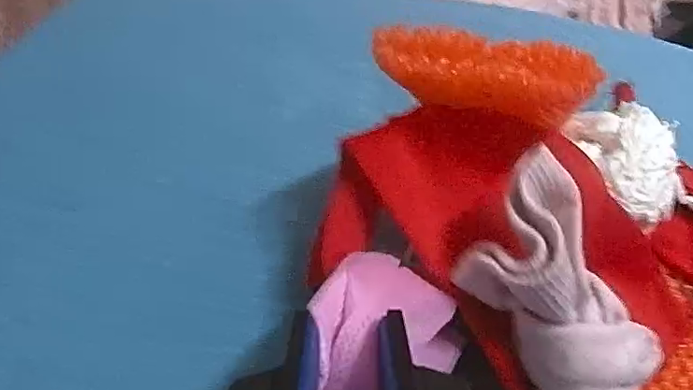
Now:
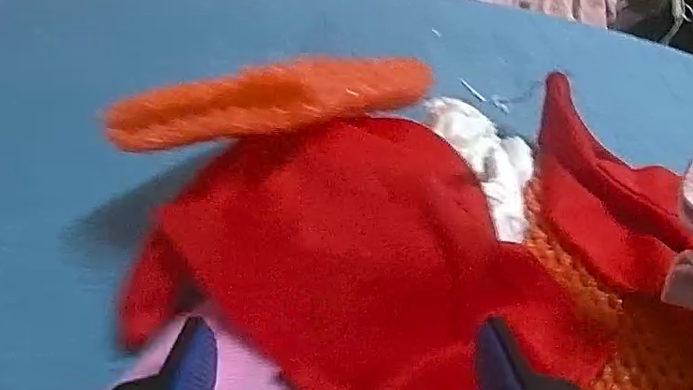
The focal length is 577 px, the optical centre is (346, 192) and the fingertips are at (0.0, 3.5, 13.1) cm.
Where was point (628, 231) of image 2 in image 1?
[690, 225]
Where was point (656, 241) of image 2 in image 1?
out of view
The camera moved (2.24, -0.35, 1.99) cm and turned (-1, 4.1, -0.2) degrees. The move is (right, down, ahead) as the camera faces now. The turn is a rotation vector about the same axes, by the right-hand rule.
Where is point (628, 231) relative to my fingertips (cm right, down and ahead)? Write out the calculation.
Same point in image 1: (690, 225)
Lens distortion: too large to triangulate
Estimated depth ≈ 20.9 cm
Right of the camera ≈ 11.1 cm
Down from the camera ≈ 1.6 cm
From the fingertips = (right, down, depth) - fingertips = (11.1, 1.6, 20.9) - (0.0, 3.5, 13.1) = (11.1, -1.9, 7.8) cm
Between the fingers? no
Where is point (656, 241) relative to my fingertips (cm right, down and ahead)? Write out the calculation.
Same point in image 1: out of view, so can't triangulate
Estimated depth ≈ 20.0 cm
Right of the camera ≈ 12.0 cm
Down from the camera ≈ 1.9 cm
From the fingertips = (right, down, depth) - fingertips = (12.0, 1.9, 20.0) - (0.0, 3.5, 13.1) = (12.0, -1.6, 6.9) cm
Between the fingers? no
